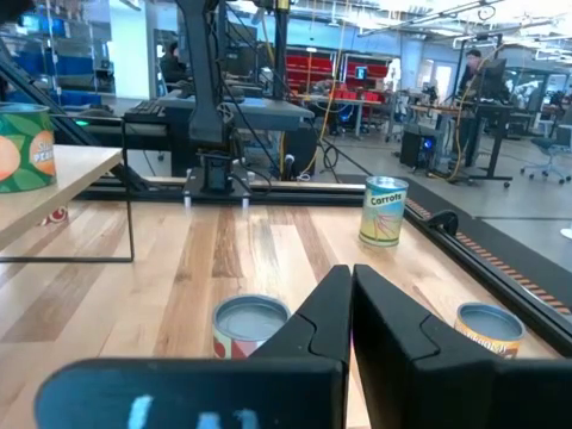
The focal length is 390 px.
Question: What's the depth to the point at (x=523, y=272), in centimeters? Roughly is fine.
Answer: 260 centimeters

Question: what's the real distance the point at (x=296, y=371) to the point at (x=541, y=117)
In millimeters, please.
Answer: 5862 millimeters

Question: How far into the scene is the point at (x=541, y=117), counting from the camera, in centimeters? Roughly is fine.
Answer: 473 centimeters

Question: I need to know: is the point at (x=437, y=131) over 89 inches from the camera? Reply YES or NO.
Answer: YES

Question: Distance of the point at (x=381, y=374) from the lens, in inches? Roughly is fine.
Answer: 3 inches

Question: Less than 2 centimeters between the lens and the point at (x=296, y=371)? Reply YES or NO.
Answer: NO

